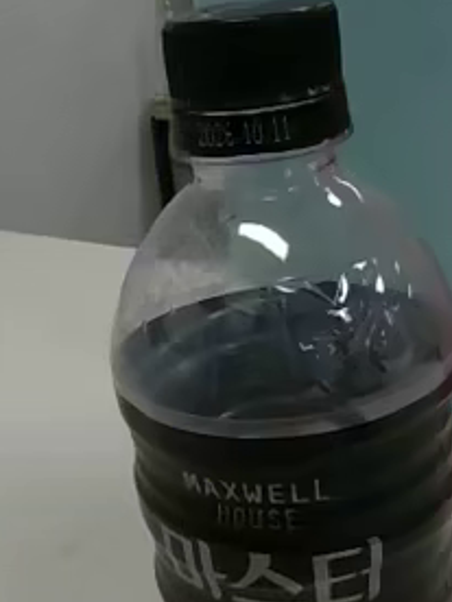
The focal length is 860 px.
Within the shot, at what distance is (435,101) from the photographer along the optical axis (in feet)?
0.906

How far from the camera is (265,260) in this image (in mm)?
146

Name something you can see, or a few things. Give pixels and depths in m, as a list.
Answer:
- bottle (293, 518): 0.148 m

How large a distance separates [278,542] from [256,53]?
83 mm

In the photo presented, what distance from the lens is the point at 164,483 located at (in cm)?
15.9

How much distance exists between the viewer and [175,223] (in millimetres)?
154

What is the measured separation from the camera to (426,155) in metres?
0.284

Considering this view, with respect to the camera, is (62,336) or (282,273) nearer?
(282,273)

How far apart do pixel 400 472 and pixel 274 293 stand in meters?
0.040

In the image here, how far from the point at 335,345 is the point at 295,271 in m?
0.014

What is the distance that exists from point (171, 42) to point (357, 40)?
0.142 meters

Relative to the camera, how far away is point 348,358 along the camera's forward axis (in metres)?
0.143

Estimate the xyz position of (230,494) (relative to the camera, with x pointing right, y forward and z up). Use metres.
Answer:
(0.001, 0.150, -0.034)

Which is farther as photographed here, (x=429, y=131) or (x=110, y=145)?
(x=110, y=145)

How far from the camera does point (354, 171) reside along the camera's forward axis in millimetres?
290

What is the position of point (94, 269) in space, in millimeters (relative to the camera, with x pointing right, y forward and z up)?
(-90, 595, 21)

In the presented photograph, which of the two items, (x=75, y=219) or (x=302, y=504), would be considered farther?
(x=75, y=219)

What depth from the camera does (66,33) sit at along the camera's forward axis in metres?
1.678
